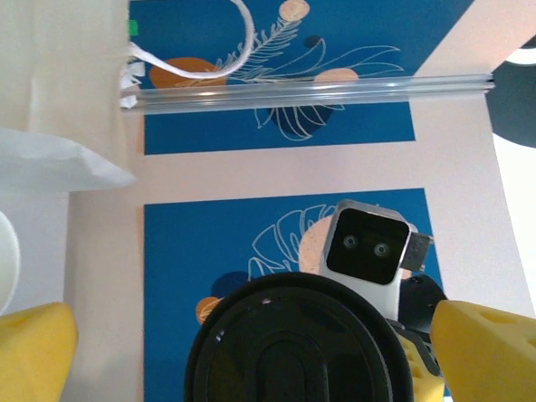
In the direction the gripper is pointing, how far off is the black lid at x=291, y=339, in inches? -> Around 1.1 in to go.
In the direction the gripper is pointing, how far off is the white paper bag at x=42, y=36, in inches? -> Around 4.8 in to go.
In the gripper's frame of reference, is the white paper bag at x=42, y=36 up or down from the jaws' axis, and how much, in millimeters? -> Move 64 mm up.
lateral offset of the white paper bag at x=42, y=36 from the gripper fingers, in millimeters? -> Something like 105 mm left.
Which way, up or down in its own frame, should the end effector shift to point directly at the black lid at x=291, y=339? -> It's down.
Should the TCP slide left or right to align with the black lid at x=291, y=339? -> I'm going with right.
